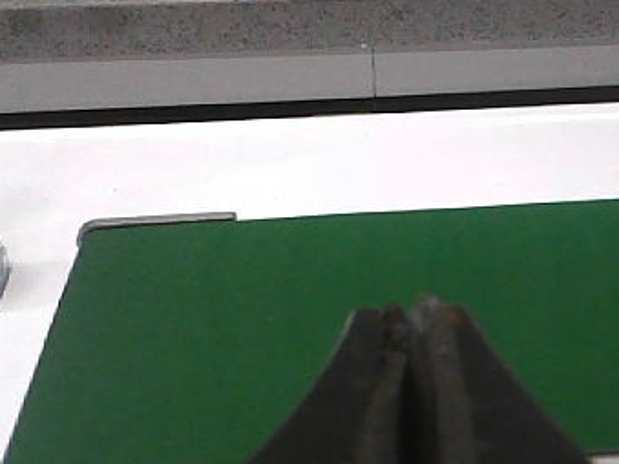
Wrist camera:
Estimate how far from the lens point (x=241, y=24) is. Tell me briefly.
Looking through the camera, point (x=241, y=24) is about 610 mm away.
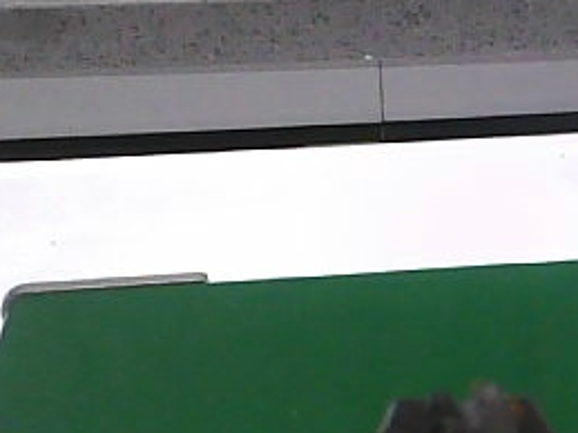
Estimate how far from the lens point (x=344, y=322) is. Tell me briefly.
Looking through the camera, point (x=344, y=322) is about 423 mm away.
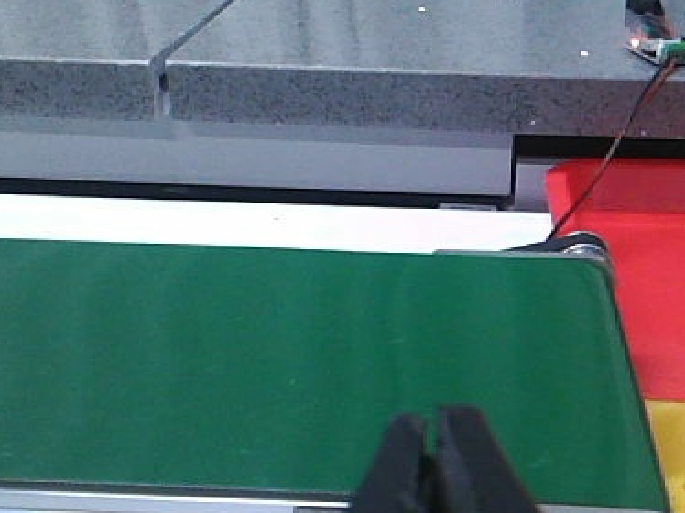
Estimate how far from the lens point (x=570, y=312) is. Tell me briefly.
Looking through the camera, point (x=570, y=312) is about 347 mm away.
